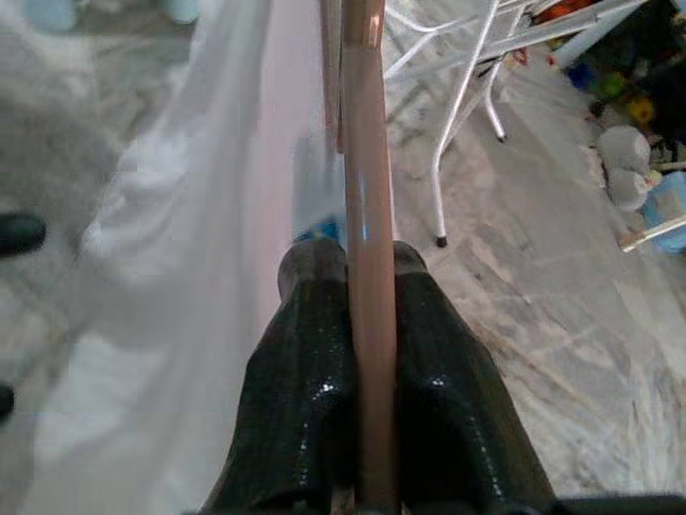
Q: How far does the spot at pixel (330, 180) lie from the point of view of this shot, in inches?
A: Roughly 4.1 inches.
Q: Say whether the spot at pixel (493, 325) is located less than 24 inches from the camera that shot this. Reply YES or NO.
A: NO.
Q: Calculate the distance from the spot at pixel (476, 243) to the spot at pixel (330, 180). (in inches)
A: Roughly 48.3 inches.
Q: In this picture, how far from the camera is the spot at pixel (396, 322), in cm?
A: Roughly 6.3 centimeters.
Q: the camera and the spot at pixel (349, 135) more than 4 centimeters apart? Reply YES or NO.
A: YES.
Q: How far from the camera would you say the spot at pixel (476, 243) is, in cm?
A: Roughly 126.8 centimeters.
